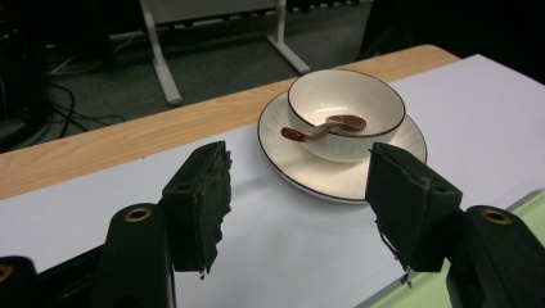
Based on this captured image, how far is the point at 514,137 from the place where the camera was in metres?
0.361

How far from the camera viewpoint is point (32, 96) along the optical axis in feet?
3.898

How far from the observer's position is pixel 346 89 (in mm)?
314

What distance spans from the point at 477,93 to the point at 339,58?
148.1 centimetres

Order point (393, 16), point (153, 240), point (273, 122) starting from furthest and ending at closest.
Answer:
point (393, 16), point (273, 122), point (153, 240)

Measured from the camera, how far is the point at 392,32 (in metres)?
1.390

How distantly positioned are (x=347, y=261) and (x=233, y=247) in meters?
0.099

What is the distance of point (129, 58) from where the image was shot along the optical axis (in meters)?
1.691

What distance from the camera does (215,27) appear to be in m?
2.050

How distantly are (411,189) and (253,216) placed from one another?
20.0 centimetres

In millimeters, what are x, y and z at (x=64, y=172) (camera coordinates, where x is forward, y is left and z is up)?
(311, 233, -21)

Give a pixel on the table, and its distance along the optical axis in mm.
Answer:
(97, 144), 343 mm

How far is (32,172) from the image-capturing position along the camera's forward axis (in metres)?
0.309

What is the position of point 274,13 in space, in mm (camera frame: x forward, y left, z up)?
(2233, -14, 1134)

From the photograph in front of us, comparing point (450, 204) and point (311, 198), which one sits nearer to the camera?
point (450, 204)

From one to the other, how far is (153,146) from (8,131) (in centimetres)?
124.5

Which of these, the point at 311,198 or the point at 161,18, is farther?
the point at 161,18

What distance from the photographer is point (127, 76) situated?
1562 millimetres
